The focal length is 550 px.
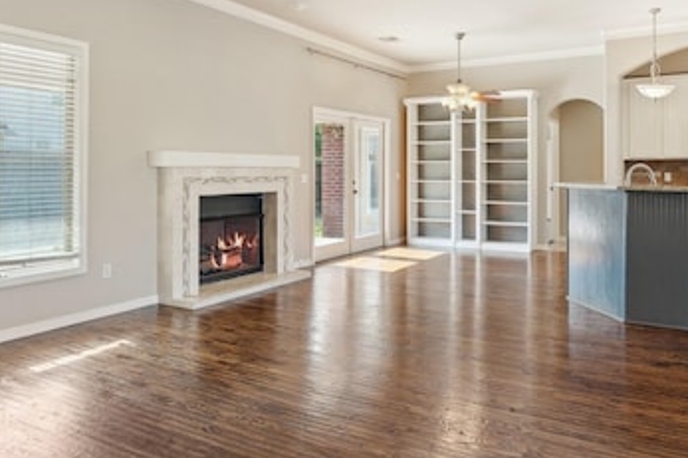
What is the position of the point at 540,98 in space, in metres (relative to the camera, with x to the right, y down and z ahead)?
(3.17, -2.11, 8.35)

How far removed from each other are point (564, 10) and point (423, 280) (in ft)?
11.8

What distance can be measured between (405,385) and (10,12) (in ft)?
13.3

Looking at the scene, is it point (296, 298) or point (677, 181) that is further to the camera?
point (677, 181)

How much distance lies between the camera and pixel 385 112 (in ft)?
30.0

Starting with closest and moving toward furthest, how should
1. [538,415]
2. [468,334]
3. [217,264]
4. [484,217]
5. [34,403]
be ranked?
[538,415] < [34,403] < [468,334] < [217,264] < [484,217]

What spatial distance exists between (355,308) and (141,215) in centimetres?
223

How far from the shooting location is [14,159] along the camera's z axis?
4.72 meters

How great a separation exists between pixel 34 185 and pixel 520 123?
6.65 metres

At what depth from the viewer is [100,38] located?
5.09 m

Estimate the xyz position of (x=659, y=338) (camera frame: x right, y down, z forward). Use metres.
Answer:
(2.43, 0.83, 4.06)

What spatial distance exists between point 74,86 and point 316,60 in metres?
3.38

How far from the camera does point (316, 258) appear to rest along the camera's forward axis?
26.2ft

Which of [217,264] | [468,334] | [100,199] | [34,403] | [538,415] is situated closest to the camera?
[538,415]

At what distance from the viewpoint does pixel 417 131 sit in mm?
9557

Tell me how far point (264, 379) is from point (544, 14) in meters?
5.19

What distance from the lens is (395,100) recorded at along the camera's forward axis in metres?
9.43

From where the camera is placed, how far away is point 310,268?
24.5ft

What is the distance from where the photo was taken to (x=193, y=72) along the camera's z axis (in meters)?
5.91

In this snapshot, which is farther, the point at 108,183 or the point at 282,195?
the point at 282,195

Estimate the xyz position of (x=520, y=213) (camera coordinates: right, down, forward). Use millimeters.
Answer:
(2923, -273, 8778)

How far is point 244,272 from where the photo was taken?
22.0 feet

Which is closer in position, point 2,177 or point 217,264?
point 2,177
